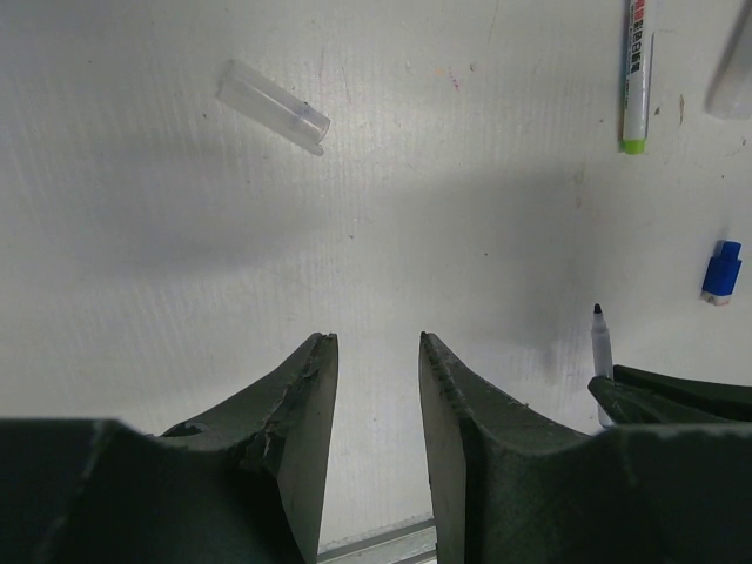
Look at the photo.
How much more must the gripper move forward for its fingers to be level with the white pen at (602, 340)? 6.4 centimeters
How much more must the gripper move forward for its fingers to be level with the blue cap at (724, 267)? 11.0 centimeters
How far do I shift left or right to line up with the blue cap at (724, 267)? 21.3 centimeters to the right
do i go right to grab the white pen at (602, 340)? Yes
